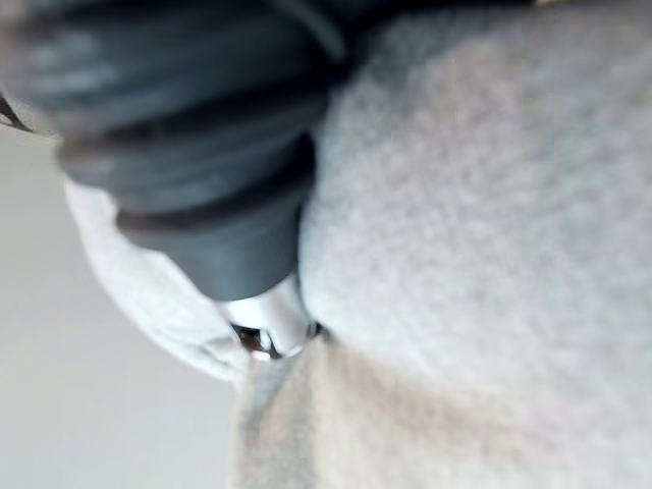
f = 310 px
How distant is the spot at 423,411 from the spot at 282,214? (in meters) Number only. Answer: 0.048
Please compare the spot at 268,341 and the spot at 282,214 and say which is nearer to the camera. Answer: spot at 282,214
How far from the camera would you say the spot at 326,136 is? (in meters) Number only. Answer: 0.060
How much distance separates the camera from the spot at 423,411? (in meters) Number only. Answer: 0.061
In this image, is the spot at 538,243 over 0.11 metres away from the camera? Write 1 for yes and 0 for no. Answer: 0
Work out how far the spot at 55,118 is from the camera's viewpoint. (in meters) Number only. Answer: 0.048
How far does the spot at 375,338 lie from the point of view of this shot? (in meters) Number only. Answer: 0.066
